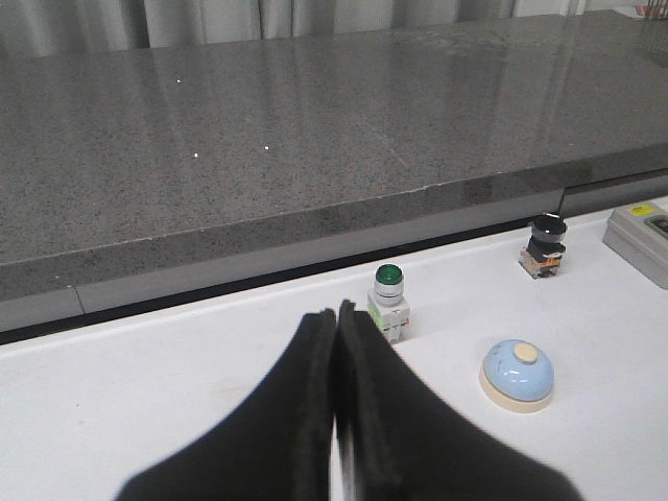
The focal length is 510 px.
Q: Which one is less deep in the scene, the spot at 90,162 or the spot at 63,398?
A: the spot at 63,398
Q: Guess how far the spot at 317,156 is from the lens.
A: about 631 millimeters
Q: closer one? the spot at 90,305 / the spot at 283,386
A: the spot at 283,386
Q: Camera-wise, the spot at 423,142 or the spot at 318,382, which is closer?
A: the spot at 318,382
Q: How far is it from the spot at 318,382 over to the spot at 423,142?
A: about 597 millimeters
